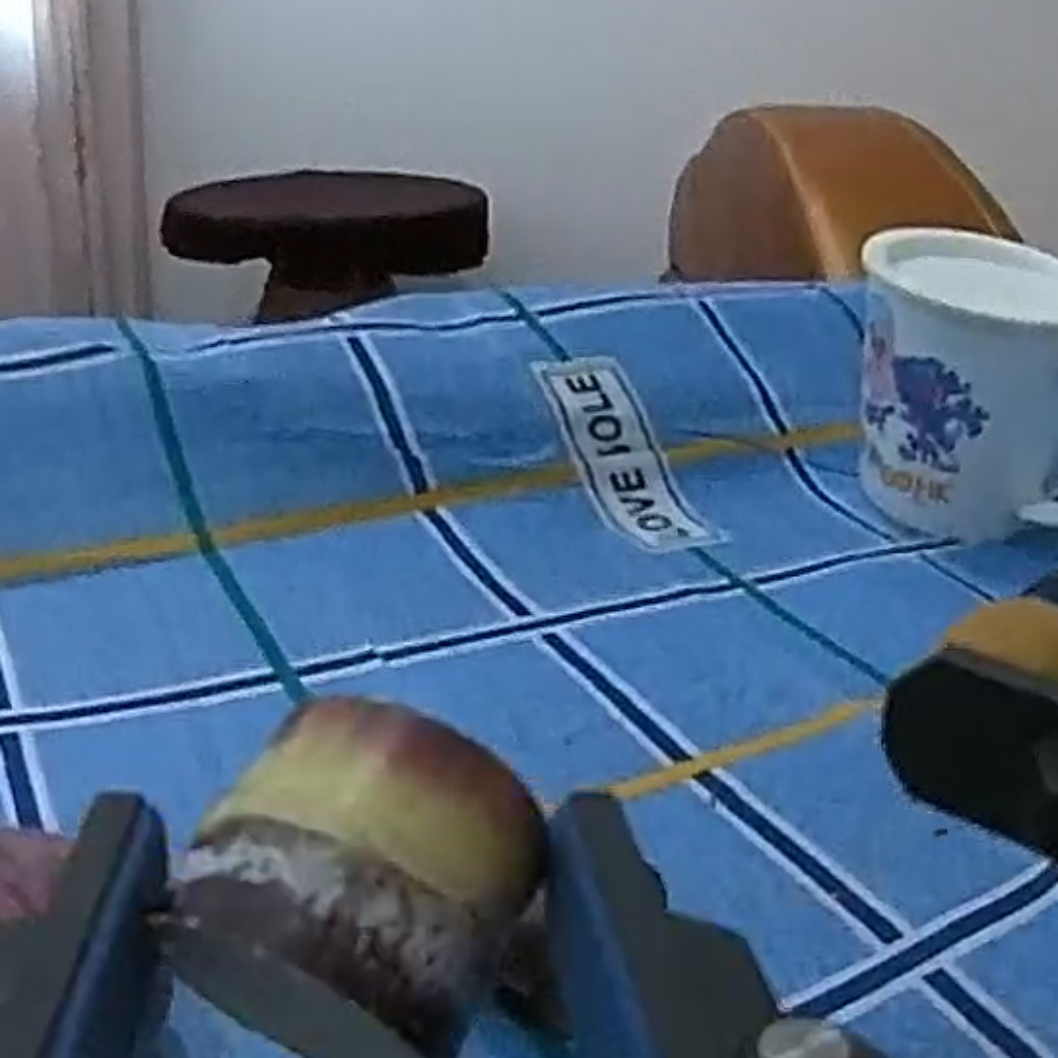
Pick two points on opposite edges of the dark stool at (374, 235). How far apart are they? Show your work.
Real size ≈ 54.7 cm
Opposite edges: (182, 258), (486, 222)
Size in pixels = √((486 − 182)² + (258 − 222)²) = 306 px
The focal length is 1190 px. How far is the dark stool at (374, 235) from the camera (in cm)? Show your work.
Distance = focal length × real size ÷ size in pixels = 1190 × 54.7 ÷ 306 = 212.7 cm
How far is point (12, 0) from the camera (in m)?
1.92
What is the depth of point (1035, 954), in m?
0.21
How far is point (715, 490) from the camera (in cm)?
43.1
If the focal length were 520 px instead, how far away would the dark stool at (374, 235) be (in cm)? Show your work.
Distance = focal length × real size ÷ size in pixels = 520 × 54.7 ÷ 306 = 93.0 cm
